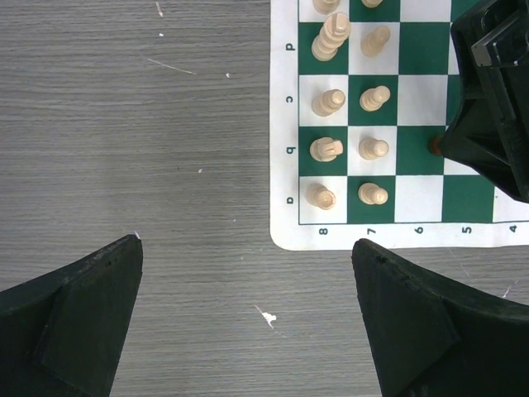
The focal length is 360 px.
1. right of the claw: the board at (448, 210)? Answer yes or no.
Yes.
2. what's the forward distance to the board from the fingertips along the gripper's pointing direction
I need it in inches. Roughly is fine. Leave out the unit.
3
